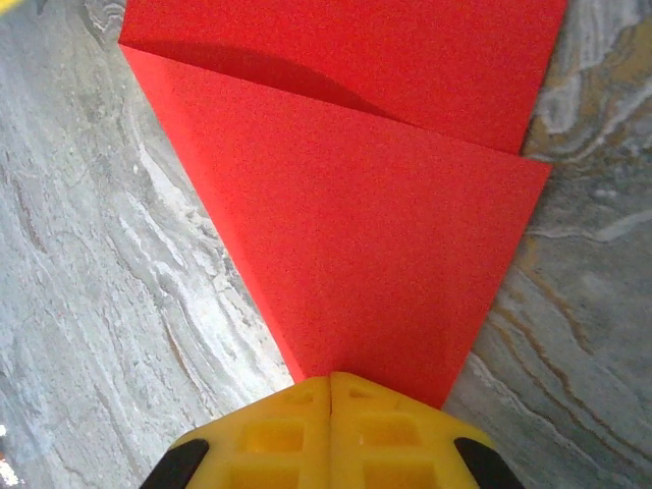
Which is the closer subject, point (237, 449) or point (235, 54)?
point (237, 449)

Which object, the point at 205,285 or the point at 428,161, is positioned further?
the point at 205,285

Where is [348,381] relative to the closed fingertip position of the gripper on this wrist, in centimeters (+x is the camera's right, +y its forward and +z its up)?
(0.4, -0.7, 0.6)

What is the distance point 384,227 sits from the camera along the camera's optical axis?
79 millimetres

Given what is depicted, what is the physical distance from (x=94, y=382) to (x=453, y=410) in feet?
0.469

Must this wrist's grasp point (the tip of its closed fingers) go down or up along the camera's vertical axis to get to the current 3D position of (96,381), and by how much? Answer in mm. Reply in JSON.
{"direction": "down", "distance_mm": 19}

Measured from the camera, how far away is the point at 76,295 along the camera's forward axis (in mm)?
155

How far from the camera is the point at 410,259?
0.078 metres

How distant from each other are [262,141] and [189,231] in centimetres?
4.1

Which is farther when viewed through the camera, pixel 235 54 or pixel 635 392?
pixel 235 54

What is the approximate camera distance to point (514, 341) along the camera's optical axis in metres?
0.073

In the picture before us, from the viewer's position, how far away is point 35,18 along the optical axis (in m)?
0.141

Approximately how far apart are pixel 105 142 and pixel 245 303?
74 millimetres

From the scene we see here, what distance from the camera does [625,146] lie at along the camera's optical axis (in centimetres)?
6.1

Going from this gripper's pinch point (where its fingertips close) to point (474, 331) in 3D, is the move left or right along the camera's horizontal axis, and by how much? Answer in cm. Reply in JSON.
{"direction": "right", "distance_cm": 2.7}

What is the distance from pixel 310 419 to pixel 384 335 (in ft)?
0.076

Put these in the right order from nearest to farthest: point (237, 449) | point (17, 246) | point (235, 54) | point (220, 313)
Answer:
point (237, 449) < point (235, 54) < point (220, 313) < point (17, 246)

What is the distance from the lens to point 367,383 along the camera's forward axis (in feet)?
0.275

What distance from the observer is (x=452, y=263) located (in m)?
0.074

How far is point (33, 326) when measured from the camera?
0.180 meters

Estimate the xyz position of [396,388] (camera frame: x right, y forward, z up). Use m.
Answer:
(0.015, 0.085, -0.031)

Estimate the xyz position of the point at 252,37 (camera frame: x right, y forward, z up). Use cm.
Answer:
(-1.6, 8.7, 4.6)

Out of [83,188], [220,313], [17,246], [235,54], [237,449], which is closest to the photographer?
[237,449]

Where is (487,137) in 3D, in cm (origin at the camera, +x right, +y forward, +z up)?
(2.8, 6.9, 1.9)

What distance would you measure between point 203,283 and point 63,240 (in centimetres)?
7.8

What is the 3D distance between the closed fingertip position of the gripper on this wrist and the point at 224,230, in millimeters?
48

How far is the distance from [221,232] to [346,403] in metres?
0.053
